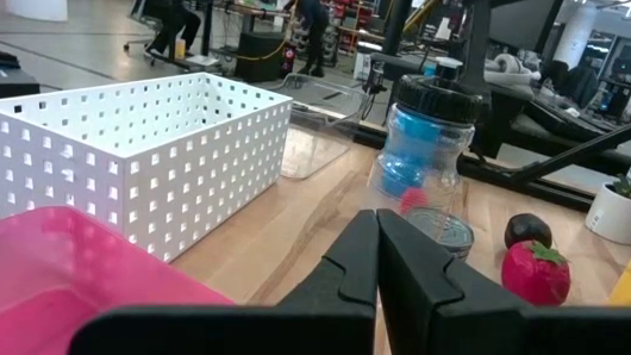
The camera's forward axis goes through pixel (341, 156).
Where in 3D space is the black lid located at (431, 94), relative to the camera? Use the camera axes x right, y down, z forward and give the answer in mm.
[65, -44, 277]

